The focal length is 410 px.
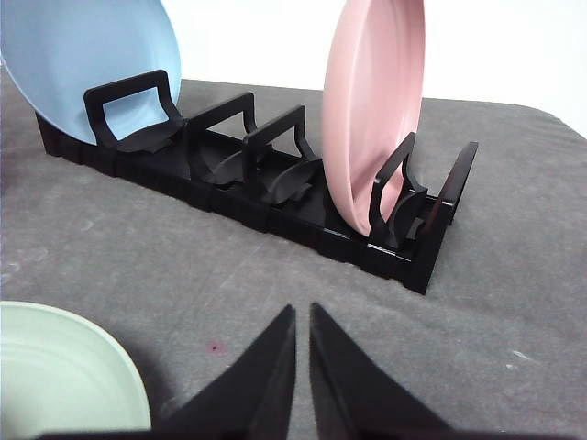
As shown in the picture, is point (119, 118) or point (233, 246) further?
point (119, 118)

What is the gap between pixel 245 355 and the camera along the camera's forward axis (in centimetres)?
9.2

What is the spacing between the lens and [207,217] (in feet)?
1.190

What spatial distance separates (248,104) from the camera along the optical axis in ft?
1.369

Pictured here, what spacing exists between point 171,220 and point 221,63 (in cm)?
41.3

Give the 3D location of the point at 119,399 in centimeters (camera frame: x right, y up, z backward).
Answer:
(-8.9, -8.8, -20.3)

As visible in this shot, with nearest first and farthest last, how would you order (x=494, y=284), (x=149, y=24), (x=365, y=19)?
(x=365, y=19) → (x=494, y=284) → (x=149, y=24)

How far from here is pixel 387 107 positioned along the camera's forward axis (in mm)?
383

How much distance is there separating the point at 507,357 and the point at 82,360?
25.1cm

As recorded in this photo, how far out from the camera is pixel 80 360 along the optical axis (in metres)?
0.220

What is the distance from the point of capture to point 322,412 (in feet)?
0.306

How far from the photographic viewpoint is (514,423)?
0.227m

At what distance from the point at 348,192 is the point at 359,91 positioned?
110 mm

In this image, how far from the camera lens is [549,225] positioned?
0.402m

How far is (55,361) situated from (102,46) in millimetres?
340

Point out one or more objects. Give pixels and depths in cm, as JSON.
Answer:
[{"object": "blue plate", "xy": [87, 64], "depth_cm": 42.0}, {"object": "black dish rack", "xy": [275, 197], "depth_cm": 35.7}, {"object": "pink plate", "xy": [376, 110], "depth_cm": 36.8}]

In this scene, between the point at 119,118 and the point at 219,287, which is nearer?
the point at 219,287

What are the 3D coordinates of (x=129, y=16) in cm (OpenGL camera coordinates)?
(-18.6, 22.0, -45.2)
